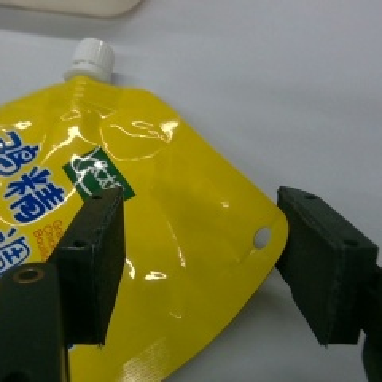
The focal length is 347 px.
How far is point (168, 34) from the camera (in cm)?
19.1
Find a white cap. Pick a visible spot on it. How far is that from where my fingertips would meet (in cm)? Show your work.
Where the fingertips would meet: pixel (198, 210), depth ≈ 11.2 cm
White cap: pixel (91, 56), depth ≈ 16.1 cm
Ahead = object depth - fingertip depth = 16.1 - 11.2 = 4.9 cm
Right of the fingertips ≈ -4.6 cm
Down from the fingertips ≈ -6.9 cm
Total distance = √(ahead² + right² + down²) = √(4.9² + (-4.6)² + (-6.9)²) = 9.6 cm
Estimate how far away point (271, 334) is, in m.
0.115
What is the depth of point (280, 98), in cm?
16.0
